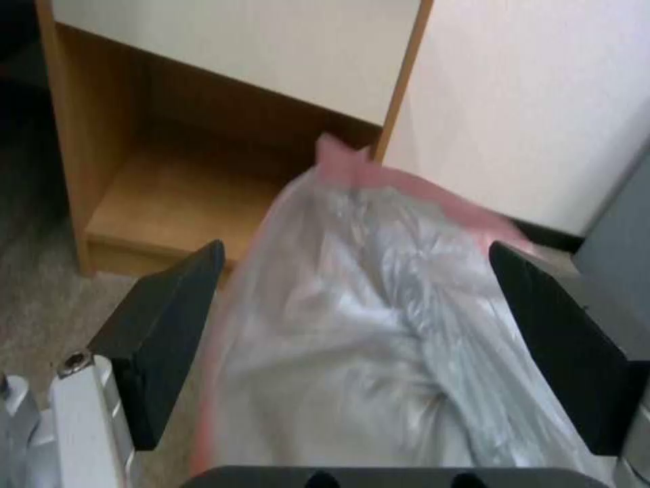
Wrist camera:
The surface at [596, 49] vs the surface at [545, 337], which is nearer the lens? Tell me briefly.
I'd say the surface at [545, 337].

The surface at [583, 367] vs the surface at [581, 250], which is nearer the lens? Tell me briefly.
I'd say the surface at [583, 367].

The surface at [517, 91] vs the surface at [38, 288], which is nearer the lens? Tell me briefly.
I'd say the surface at [38, 288].

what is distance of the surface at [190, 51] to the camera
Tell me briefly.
13.9 inches.

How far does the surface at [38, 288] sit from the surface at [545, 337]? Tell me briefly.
Estimated: 23.1 inches.

